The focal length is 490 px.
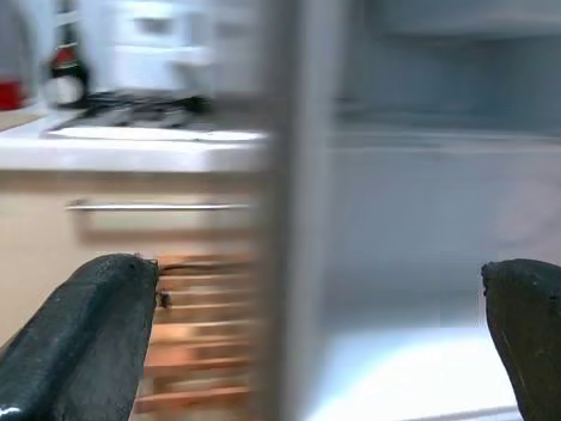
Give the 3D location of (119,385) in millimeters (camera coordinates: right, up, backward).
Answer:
(-27, -29, -79)

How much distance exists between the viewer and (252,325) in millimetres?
329

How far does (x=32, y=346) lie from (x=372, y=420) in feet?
1.056

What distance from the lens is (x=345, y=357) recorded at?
1.331 feet

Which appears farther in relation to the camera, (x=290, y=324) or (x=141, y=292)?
(x=290, y=324)

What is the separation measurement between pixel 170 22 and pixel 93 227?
0.432m

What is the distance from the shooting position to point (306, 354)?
31.6 centimetres

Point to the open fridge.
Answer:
(479, 245)

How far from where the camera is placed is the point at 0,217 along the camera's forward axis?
2.125 feet

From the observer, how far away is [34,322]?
0.068 metres

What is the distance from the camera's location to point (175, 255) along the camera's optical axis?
71.3 cm

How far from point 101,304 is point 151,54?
910 millimetres

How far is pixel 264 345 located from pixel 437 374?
168mm

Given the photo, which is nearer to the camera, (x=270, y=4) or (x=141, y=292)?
(x=141, y=292)

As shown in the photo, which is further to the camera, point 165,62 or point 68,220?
point 165,62

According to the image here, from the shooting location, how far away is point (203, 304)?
59.0 centimetres

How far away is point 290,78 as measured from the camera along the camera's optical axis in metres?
0.247

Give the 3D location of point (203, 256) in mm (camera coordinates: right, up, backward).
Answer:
(-112, -68, -707)
